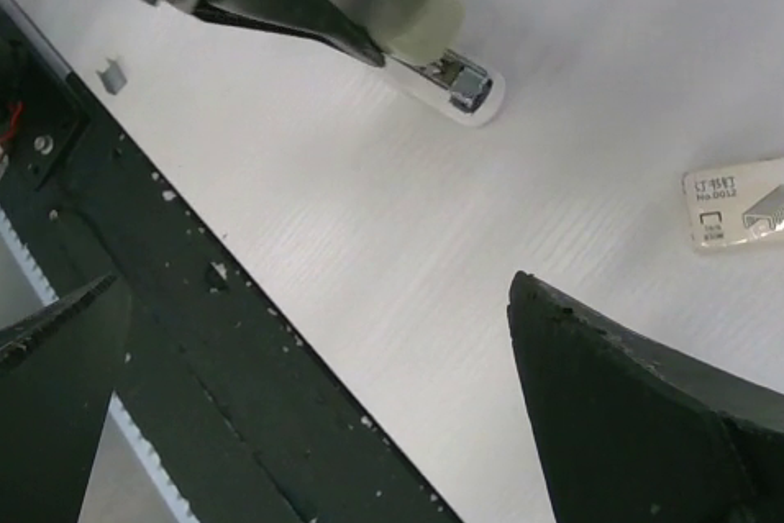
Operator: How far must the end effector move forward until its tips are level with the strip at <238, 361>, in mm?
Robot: Roughly 80 millimeters
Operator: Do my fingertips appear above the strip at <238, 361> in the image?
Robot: Yes
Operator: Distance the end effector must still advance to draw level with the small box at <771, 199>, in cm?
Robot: Roughly 6.6 centimeters
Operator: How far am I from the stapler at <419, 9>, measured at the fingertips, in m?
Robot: Roughly 0.123 meters
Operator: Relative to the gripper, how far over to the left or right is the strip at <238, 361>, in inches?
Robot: 1.9 inches to the left
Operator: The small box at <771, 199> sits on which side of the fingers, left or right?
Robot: Right
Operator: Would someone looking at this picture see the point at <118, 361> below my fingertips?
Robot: Yes
